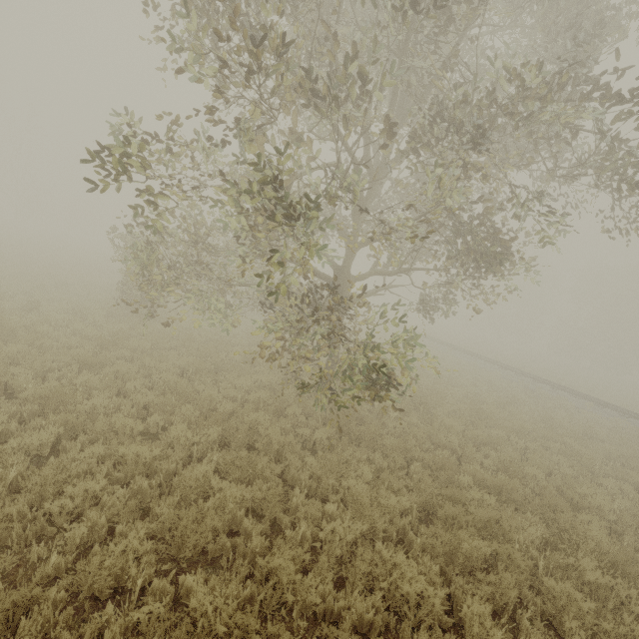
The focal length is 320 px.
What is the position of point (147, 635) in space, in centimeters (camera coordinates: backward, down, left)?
(-333, 329, 179)

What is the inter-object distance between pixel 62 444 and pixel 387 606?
5.86m

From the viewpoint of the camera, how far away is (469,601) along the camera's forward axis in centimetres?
416

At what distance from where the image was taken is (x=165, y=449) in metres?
5.92

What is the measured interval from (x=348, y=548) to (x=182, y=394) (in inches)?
216

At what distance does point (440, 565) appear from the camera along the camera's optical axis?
195 inches

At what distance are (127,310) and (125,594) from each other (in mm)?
13451

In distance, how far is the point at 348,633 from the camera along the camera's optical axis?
3.54 meters

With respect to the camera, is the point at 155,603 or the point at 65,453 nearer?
the point at 155,603

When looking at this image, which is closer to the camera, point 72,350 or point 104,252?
point 72,350

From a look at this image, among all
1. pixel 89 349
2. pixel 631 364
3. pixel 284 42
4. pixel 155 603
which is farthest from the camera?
pixel 631 364

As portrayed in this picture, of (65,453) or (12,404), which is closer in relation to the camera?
(65,453)

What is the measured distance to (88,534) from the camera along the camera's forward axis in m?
4.20

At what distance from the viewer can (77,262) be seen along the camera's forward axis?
25.0m

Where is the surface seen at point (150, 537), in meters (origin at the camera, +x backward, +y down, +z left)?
(-4.48, 3.06, 2.37)

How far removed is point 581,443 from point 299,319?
12.8m

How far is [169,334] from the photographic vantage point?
1223cm

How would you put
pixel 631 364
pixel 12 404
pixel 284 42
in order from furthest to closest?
1. pixel 631 364
2. pixel 12 404
3. pixel 284 42

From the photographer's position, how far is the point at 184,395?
328 inches

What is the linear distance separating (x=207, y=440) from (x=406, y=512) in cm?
424

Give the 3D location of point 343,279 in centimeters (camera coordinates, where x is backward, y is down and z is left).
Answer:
(-1070, -135, -82)

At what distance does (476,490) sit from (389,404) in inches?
144
